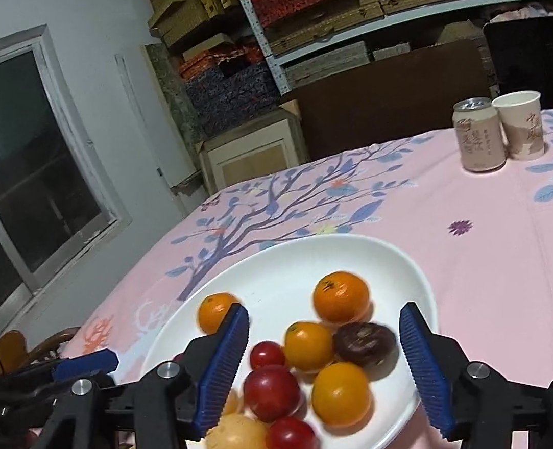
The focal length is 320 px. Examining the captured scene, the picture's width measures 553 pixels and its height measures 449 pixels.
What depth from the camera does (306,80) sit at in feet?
4.424

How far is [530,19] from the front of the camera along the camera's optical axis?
65.2 centimetres

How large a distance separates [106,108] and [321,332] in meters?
1.598

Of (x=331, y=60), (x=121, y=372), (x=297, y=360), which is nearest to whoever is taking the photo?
(x=297, y=360)

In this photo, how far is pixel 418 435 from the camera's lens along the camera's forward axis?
5.47 inches

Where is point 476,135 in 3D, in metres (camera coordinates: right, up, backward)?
(0.247, 0.115, -0.326)

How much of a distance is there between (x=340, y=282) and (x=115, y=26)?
1.876 metres

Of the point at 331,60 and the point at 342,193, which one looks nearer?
the point at 342,193

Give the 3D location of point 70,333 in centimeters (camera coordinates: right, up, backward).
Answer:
(-60.0, -29.9, -71.6)

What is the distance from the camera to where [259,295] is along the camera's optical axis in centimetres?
32.4

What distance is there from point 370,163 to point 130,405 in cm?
52.2

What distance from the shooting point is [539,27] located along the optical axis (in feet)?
2.121

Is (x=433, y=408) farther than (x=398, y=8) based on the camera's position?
No

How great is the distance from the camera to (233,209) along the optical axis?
62.4 centimetres

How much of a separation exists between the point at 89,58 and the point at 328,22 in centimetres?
119.0

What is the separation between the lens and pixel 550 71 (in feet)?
2.300

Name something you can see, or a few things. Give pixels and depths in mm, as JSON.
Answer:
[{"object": "drink can", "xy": [479, 134], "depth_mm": 323}, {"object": "paper cup", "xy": [523, 124], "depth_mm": 294}, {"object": "dark fruit", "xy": [364, 344], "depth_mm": 182}]

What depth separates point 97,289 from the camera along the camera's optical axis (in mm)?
1265
